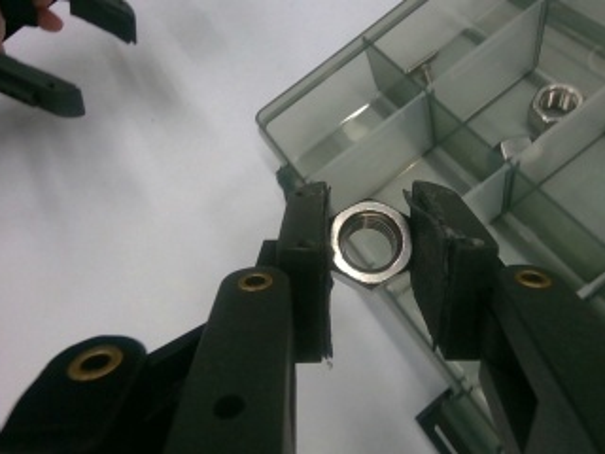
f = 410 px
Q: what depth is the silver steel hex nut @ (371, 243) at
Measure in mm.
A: Roughly 192 millimeters
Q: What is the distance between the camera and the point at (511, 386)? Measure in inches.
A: Roughly 2.7 inches
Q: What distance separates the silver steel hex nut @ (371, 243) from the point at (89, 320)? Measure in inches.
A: Roughly 6.6 inches
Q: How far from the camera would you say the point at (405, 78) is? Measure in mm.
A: Roughly 177 millimeters
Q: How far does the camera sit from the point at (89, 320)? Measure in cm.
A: Roughly 24.3 centimeters
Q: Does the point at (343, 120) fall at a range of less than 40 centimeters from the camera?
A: Yes
